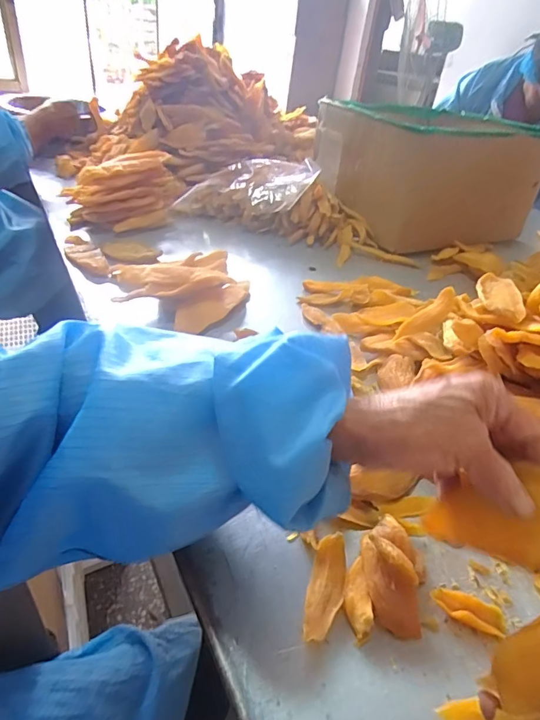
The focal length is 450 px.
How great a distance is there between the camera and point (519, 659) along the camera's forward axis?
0.680 feet

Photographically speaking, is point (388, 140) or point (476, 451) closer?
point (476, 451)

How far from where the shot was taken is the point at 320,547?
0.325 m

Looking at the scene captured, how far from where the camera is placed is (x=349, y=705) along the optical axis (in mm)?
256

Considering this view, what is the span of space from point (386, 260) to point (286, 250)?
183mm

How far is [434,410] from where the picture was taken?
247mm

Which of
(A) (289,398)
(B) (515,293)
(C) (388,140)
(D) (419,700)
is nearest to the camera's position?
(A) (289,398)

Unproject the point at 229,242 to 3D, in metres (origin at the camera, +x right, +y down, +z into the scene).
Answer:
(-0.074, -0.212, 0.823)

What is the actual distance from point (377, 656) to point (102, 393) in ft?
0.756

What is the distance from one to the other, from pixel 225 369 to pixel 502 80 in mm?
1625

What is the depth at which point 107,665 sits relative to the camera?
18.44 inches

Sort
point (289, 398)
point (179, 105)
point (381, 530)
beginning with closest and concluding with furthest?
1. point (289, 398)
2. point (381, 530)
3. point (179, 105)

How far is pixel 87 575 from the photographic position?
1038 mm

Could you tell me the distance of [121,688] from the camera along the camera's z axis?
17.70 inches

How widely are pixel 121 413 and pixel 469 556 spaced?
0.908 feet

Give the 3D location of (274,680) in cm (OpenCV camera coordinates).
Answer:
(0.3, 18.6, 26.3)

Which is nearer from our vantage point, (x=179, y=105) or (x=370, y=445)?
(x=370, y=445)

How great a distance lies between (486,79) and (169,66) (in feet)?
3.376

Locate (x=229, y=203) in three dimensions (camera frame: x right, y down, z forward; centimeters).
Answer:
(-7.7, -30.1, 87.2)

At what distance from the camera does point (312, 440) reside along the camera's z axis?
0.745ft

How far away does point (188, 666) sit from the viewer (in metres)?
0.495

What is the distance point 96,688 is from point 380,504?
335mm

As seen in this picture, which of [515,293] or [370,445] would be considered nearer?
[370,445]
